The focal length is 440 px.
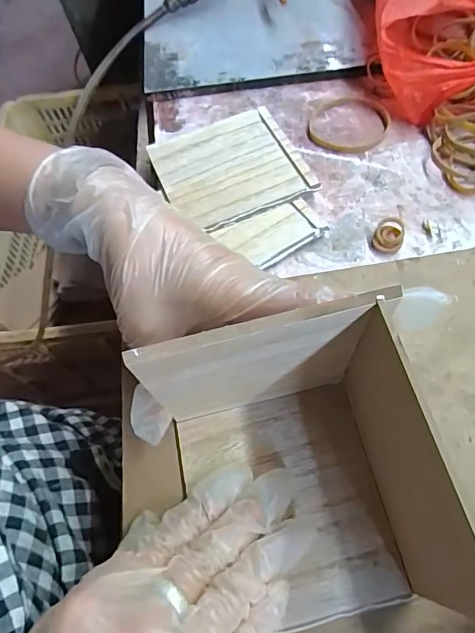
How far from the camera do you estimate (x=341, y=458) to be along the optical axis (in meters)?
0.246

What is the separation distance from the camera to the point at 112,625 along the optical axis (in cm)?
17.2

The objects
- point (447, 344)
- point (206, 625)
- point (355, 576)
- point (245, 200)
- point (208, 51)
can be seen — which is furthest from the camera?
point (208, 51)

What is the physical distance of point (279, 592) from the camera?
0.212 m

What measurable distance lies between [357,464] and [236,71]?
347 millimetres

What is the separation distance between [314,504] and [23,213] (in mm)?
214

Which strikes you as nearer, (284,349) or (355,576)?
(284,349)

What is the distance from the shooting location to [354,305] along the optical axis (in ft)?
0.559

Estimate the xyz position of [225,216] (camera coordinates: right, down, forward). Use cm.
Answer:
(-0.8, -7.4, 31.8)

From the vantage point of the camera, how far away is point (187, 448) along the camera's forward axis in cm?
25.6

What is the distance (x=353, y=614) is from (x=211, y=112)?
0.371 meters

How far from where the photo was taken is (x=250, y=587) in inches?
8.21

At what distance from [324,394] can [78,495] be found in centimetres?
17.5

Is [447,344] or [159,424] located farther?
[447,344]

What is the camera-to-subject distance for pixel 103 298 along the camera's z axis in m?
0.779

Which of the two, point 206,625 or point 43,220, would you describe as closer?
point 206,625

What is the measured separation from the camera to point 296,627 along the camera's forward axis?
219 millimetres

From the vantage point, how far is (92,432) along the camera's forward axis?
0.385 m

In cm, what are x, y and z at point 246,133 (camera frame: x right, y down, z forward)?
(0.7, -15.3, 35.7)

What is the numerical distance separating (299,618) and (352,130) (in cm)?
33.6

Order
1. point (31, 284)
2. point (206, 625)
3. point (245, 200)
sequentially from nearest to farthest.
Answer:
point (206, 625)
point (245, 200)
point (31, 284)

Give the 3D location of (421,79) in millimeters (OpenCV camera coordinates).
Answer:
(147, -189, 332)

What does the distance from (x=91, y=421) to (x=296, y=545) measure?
23.1 cm
